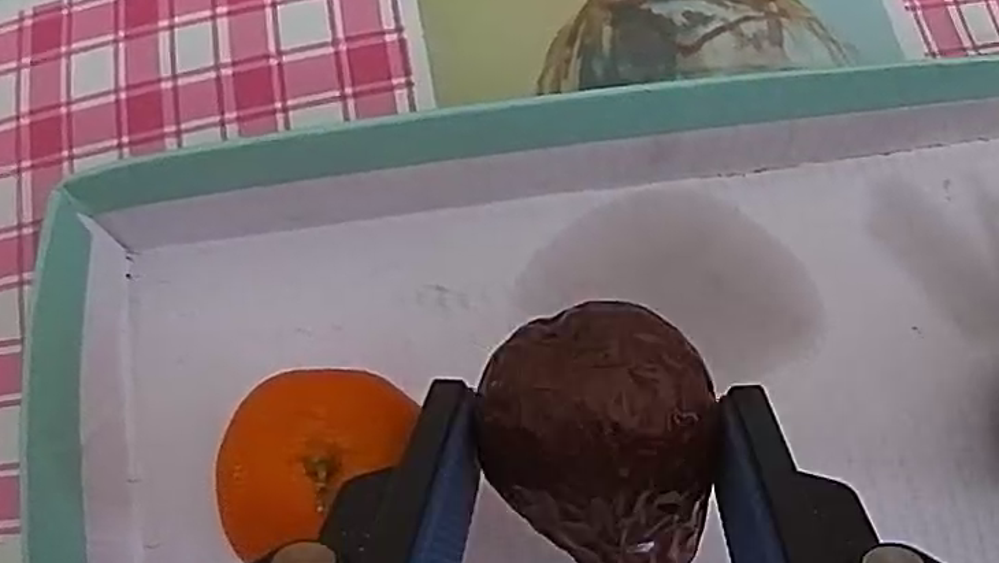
To put a marker next to the orange at (x=307, y=454) on the side farthest from the dark brown wrinkled fruit at (x=597, y=460), should it go on the right or left of the orange at (x=307, y=454) in the photo?
left

If the wrist rolled 180 degrees so the camera is upside down, would the dark brown wrinkled fruit at (x=597, y=460) show up to the left or right of the orange at (x=307, y=454)?
left

Gust hitting the teal-rimmed tray at (x=656, y=97) on its outward-facing side: would it move right or left in the photo?
left

